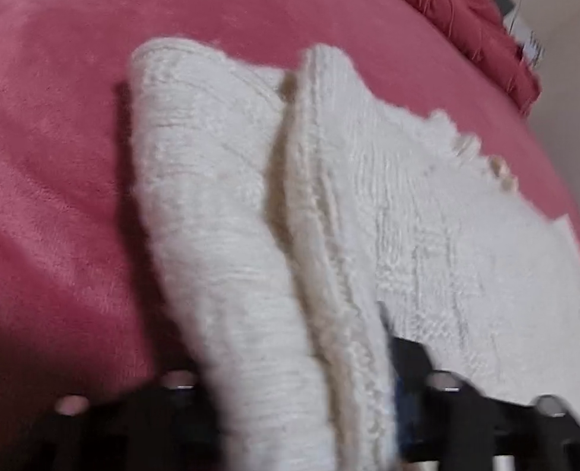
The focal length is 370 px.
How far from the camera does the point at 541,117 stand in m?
1.914

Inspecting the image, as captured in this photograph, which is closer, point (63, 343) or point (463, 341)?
point (63, 343)

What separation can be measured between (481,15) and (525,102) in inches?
16.61

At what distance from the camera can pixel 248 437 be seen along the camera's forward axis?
64mm

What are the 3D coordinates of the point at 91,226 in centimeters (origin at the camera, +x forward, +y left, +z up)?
(9.7, 5.9, 0.2)

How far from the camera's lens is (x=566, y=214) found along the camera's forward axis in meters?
0.664

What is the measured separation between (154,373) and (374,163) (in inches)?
4.91

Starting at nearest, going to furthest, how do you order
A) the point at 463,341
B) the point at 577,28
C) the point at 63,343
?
the point at 63,343 → the point at 463,341 → the point at 577,28

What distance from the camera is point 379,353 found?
3.14 inches

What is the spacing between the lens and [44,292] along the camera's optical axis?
8.0 cm

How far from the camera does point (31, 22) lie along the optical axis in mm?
108

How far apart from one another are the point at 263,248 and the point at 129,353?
46mm

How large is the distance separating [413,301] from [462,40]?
1202 mm

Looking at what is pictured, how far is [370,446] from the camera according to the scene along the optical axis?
6.7 cm

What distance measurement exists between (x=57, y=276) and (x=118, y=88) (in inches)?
3.11

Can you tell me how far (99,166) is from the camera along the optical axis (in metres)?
0.106

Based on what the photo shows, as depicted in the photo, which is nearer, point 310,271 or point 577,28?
point 310,271

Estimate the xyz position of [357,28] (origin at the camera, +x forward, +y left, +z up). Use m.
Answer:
(0.326, -0.066, 0.210)

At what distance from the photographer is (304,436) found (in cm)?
6.6

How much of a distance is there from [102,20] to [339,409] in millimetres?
177

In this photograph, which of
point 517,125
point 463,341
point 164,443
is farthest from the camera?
point 517,125

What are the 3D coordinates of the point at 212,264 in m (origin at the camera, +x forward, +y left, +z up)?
(0.079, 0.017, -0.006)

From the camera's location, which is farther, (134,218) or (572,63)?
(572,63)
